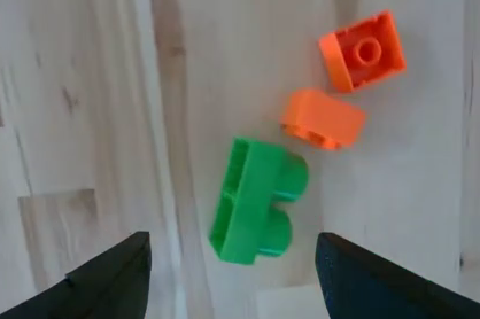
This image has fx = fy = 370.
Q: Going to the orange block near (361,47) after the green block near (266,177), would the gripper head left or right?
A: Right.
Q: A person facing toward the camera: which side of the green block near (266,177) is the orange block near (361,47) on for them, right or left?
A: Left.
